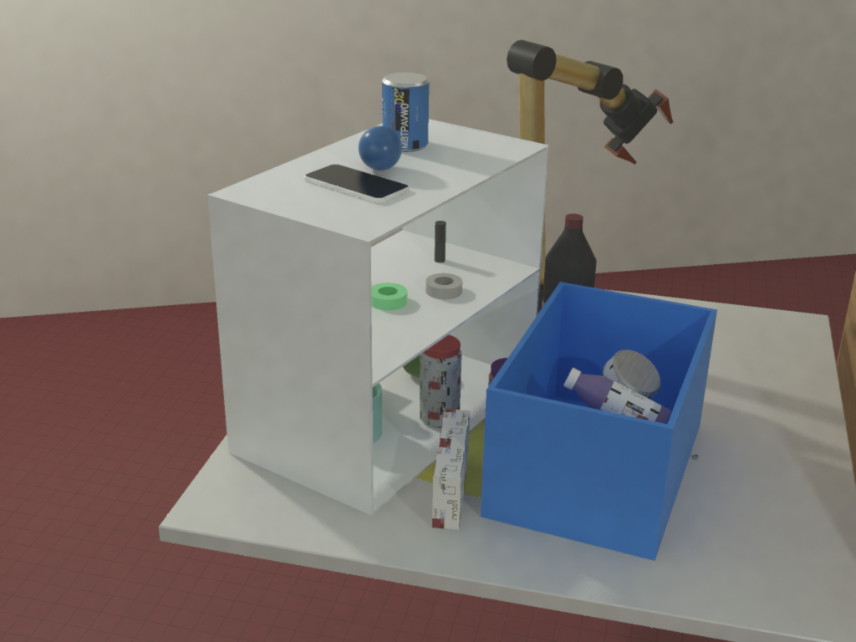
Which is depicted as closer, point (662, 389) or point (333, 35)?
point (662, 389)

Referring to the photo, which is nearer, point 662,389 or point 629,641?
point 662,389

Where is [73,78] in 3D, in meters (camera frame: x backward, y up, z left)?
(-3.661, 0.795, 1.162)

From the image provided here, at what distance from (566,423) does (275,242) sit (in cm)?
47.3

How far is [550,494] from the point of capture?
159.3 centimetres

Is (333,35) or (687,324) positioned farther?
(333,35)

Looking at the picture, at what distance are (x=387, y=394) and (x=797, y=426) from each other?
0.700 metres

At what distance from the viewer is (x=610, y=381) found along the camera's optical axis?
5.280 feet

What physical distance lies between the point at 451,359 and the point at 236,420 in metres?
0.354

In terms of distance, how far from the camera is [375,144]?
5.424 feet

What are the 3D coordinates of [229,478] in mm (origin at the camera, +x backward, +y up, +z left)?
(-1737, -245, 308)

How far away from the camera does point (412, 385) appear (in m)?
1.983

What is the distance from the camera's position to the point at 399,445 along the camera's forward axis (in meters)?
1.813

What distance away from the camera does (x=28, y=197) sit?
381.1 centimetres

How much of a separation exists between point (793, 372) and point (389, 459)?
79.6 cm

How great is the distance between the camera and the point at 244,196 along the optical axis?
5.221 feet

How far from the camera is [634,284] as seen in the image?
4.310 metres

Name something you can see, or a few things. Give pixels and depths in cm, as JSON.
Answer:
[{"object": "box", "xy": [450, 470], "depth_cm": 160.2}, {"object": "jar", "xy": [440, 380], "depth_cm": 181.4}]
